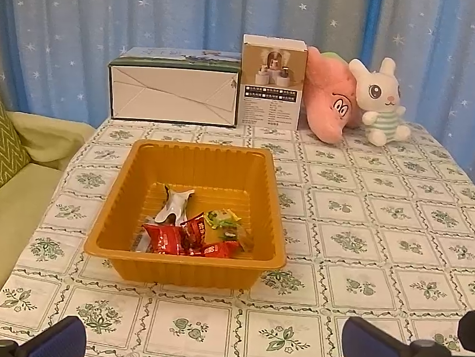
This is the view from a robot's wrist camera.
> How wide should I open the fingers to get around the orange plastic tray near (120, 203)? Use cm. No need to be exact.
Somewhere near 22 centimetres.
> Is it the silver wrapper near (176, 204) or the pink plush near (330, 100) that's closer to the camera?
It's the silver wrapper.
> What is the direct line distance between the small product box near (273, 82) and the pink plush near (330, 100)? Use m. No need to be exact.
Just about 0.13 metres.
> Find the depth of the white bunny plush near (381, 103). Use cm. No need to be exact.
Roughly 74 centimetres from the viewpoint.
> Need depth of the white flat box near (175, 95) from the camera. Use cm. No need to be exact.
Roughly 78 centimetres from the viewpoint.
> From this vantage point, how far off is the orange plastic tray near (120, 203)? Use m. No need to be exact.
Looks like 0.48 metres.
